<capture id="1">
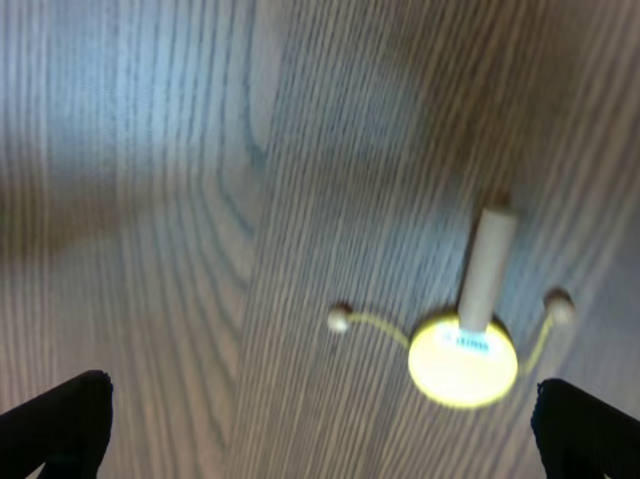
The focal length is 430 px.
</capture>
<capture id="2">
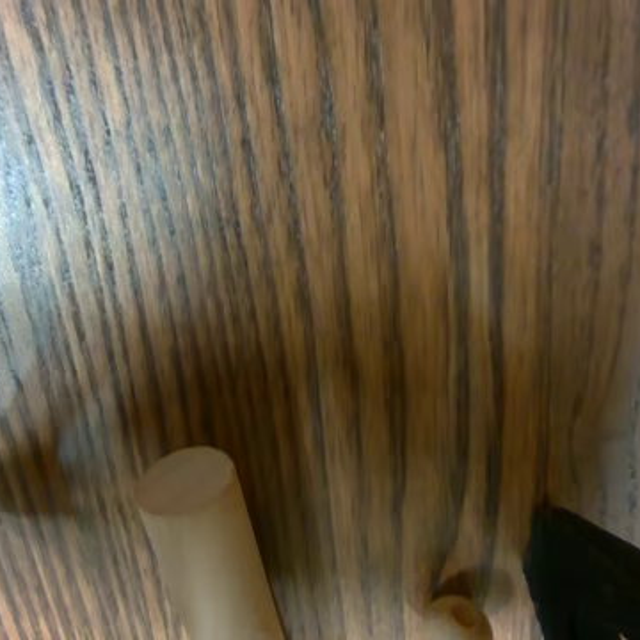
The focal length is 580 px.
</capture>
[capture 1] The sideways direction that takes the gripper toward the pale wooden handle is right.
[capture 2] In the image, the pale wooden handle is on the left.
